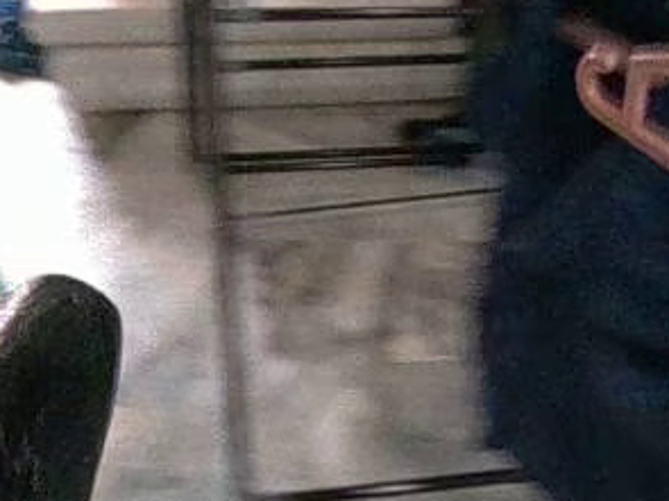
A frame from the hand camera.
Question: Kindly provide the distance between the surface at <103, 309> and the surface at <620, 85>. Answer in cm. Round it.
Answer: Approximately 38 cm.

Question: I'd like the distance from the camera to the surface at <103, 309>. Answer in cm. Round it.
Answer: Roughly 9 cm from the viewpoint.

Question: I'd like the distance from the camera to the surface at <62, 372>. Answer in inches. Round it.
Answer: The surface at <62, 372> sits about 3 in away.

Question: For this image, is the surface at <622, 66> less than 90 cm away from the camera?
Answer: Yes.

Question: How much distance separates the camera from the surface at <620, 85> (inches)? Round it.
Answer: About 17 in.

